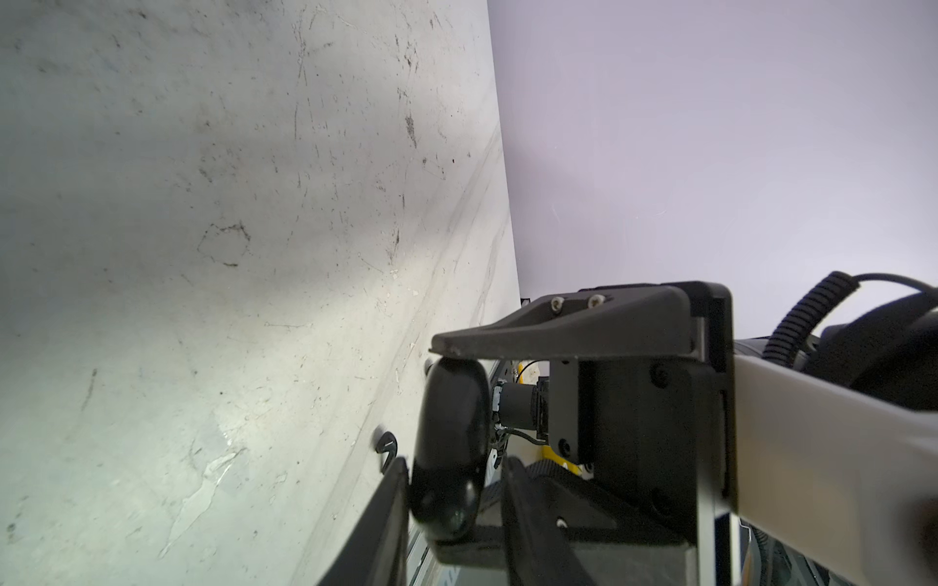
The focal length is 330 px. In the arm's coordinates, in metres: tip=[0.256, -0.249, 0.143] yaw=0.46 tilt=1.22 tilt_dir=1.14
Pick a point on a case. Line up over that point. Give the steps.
Case: pixel (452, 431)
Where the gripper would land: (457, 479)
Gap right in the picture ≈ -0.008 m
Gap up in the picture ≈ 0.014 m
Picture right, in the arm's axes = (cos(yaw), sin(yaw)) = (cos(0.46), sin(0.46)) = (0.896, 0.444)
Picture up, in the arm's axes = (-sin(yaw), cos(yaw)) = (-0.444, 0.896)
Move = gap right × picture right + gap up × picture up = -0.008 × (0.896, 0.444) + 0.014 × (-0.444, 0.896) = (-0.013, 0.009) m
New position = tip + move = (0.256, -0.249) + (-0.013, 0.009) = (0.243, -0.240) m
Length of the move = √((-0.013)² + 0.009²) = 0.016 m
Lined up before the move (within 0.02 m)? 0.016 < 0.02, so yes
